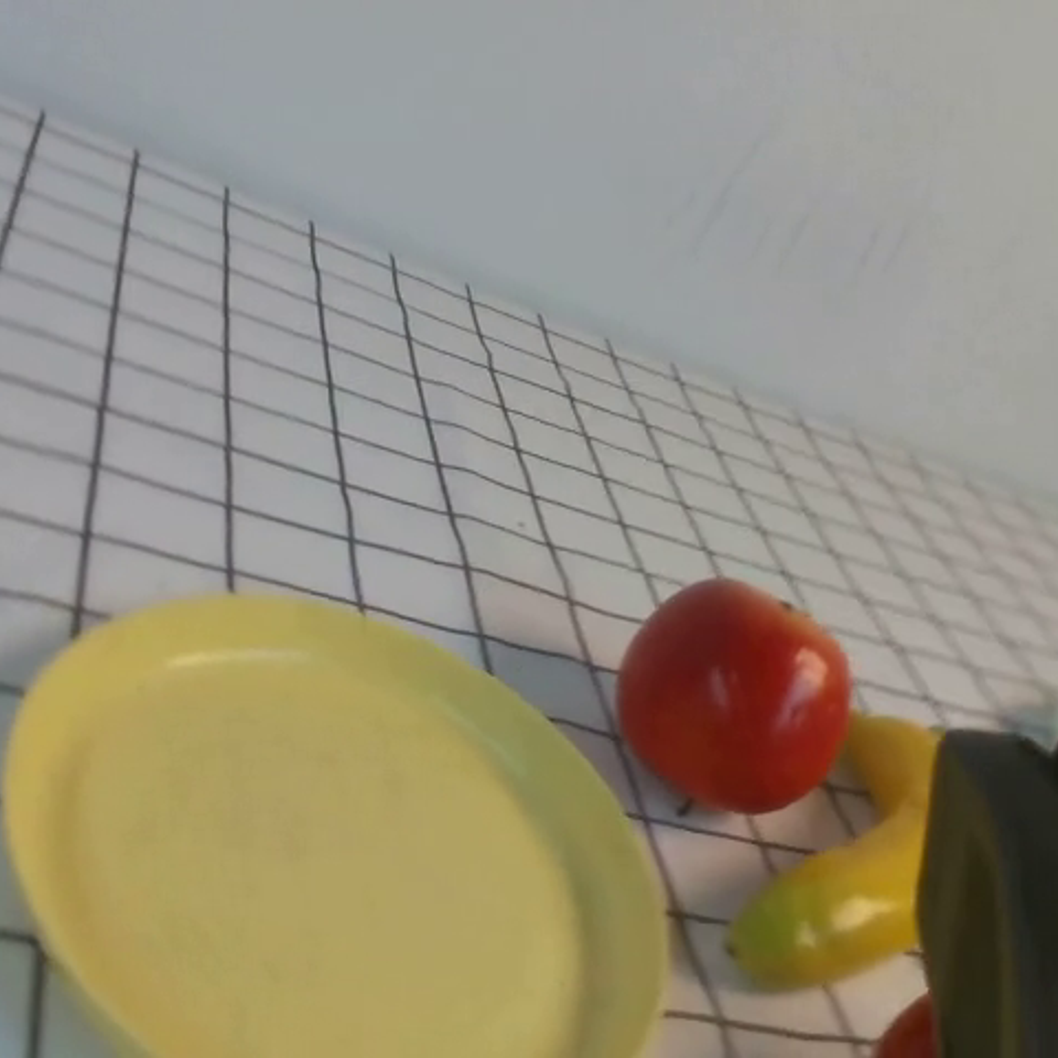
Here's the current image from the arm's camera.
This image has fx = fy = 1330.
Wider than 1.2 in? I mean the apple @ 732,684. yep
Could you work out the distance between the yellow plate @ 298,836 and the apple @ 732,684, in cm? roughly 14 cm
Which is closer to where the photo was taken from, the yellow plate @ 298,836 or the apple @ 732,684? the yellow plate
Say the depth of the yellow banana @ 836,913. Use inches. roughly 15 in
